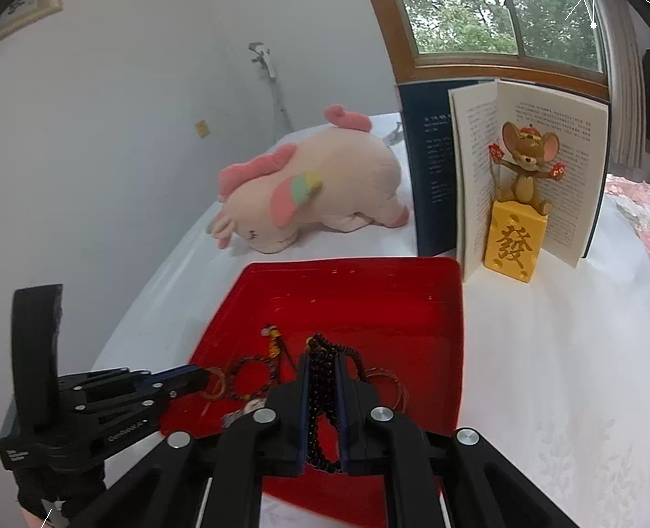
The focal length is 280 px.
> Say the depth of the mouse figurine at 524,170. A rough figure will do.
approximately 0.22 metres
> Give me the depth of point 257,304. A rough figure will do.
approximately 0.36 metres
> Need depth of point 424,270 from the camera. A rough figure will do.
approximately 0.26 metres
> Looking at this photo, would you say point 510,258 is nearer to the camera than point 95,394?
no
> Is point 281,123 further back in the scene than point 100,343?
yes
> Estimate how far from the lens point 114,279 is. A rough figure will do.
approximately 0.96 metres
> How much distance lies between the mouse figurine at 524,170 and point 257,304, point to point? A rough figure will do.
approximately 0.36 metres
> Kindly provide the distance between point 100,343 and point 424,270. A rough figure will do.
approximately 1.26 metres
